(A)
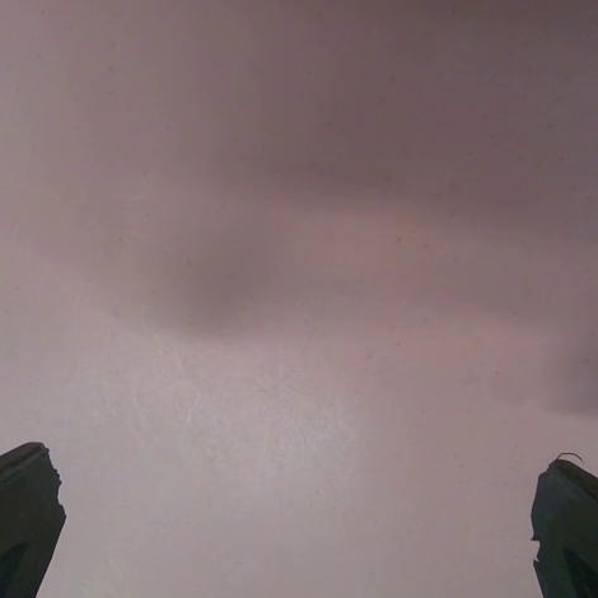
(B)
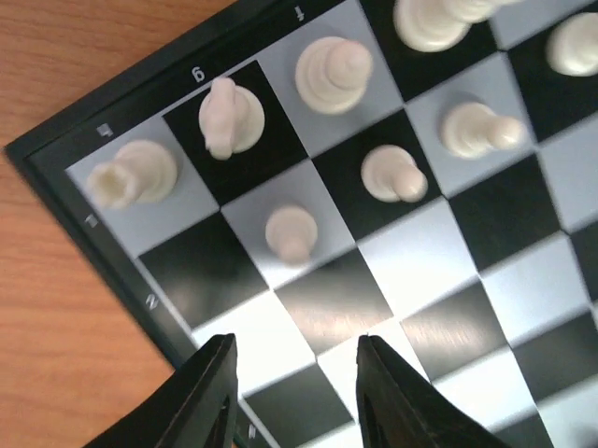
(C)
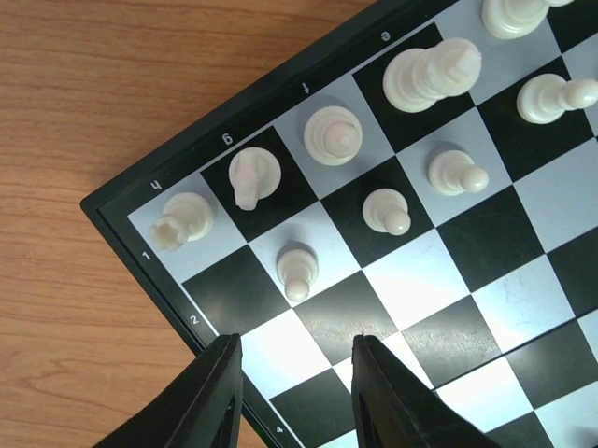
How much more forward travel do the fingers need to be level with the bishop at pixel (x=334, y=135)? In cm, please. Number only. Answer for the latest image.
2.6
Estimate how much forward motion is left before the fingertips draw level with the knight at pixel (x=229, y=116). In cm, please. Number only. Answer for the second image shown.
0.8
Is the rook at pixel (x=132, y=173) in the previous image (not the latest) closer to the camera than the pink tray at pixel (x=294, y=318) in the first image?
yes
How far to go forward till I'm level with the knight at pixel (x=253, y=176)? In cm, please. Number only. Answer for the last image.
2.8
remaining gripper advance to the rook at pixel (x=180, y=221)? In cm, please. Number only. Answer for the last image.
2.9
